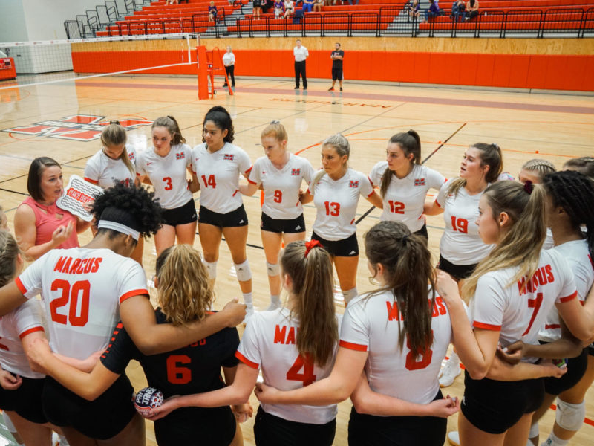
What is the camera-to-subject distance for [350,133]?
39.5 ft

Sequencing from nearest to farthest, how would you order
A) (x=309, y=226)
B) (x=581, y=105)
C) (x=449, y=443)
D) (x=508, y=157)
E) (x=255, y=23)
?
(x=449, y=443) → (x=309, y=226) → (x=508, y=157) → (x=581, y=105) → (x=255, y=23)

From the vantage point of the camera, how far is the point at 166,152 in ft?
14.8

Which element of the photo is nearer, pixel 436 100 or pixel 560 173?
pixel 560 173

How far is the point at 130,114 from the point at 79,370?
1460cm

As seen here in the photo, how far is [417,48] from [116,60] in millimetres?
18206

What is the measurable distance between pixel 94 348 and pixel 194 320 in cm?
57

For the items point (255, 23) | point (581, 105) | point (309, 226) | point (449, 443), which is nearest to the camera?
point (449, 443)

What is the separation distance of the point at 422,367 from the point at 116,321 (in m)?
1.48

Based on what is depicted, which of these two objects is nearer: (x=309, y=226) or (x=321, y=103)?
(x=309, y=226)

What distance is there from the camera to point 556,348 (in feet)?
7.48

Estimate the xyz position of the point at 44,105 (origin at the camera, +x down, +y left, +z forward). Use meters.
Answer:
(-4.71, 10.09, 17.45)

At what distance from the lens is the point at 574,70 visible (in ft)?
56.5

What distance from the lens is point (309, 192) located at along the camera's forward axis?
4.46 meters

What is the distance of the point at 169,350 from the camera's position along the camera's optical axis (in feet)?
6.48

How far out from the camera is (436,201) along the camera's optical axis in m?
4.06

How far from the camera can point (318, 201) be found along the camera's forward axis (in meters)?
4.10

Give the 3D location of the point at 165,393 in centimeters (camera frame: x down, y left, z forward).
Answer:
(83, 64, 213)

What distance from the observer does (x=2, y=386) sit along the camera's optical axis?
2401mm

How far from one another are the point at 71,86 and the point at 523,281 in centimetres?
2623

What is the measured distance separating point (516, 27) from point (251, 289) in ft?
61.2

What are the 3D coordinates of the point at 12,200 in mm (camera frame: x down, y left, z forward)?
(-396, 4966, 7606)

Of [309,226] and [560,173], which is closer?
[560,173]
